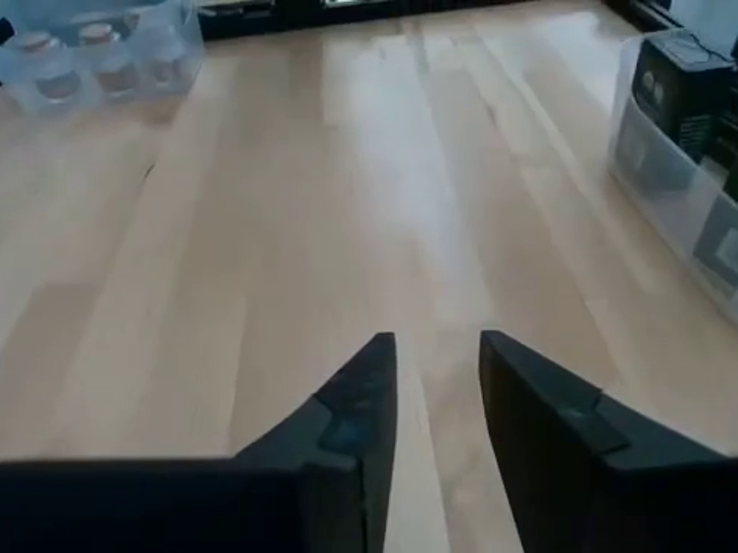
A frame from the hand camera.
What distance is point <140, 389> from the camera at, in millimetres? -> about 260 mm
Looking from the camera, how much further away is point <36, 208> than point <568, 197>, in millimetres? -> about 61 mm
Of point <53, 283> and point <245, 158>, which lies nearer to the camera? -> point <53, 283>
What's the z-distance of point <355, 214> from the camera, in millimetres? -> about 346 mm
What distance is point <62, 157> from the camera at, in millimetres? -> about 453 mm
